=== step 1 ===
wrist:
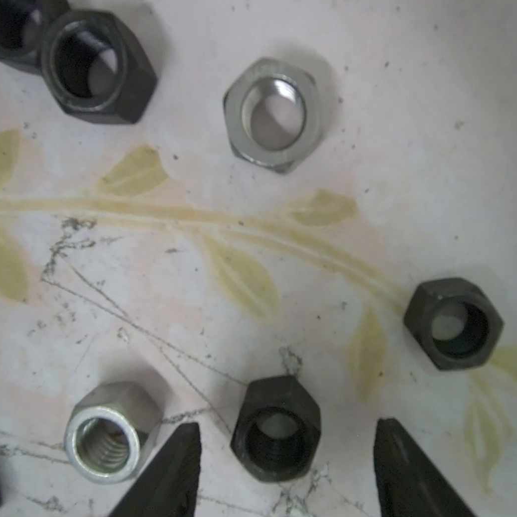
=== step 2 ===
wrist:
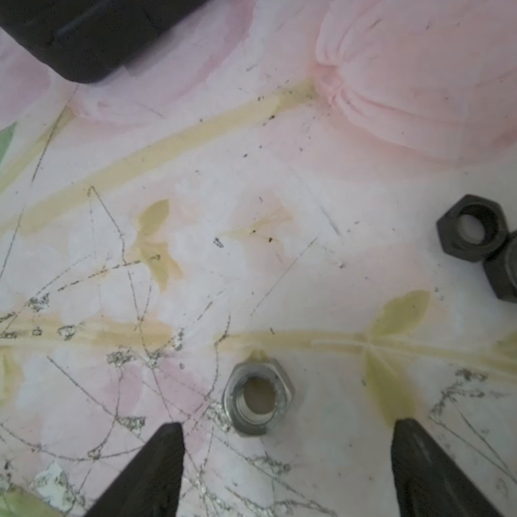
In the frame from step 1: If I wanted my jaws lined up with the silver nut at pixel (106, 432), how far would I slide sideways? left 5.7 centimetres
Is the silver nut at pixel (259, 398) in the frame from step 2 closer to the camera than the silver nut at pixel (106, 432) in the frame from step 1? no
